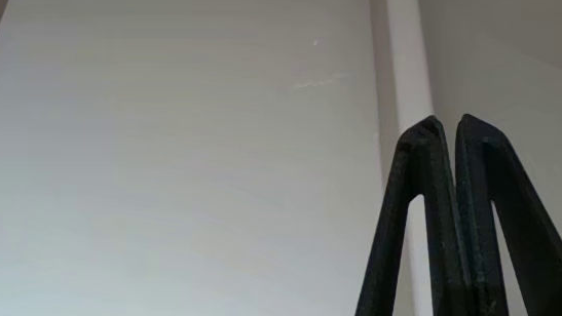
Operator: Need to know if pixel (466,15) is further from the camera than the counter located at (162,99). Return a boolean.
Robot: True
Operator: In this picture, how far from the camera is pixel (336,118) in cm? Number only.
Robot: 35.3
Operator: I'd like to know the distance between the counter located at (162,99) and pixel (135,0). Measure in cm. Number only.
Robot: 8.4
Operator: How far away from the viewer does pixel (135,0) sit in cm? Number only.
Robot: 41.6
Operator: Could you estimate how far pixel (162,81) is from the camera in cm? Number only.
Robot: 37.5
Operator: depth from camera for pixel (273,40)
Measure in cm. Number only.
Robot: 39.1
Operator: Please determine how far apart pixel (348,53) and pixel (273,40) are. Measure in cm. Number only.
Robot: 4.4
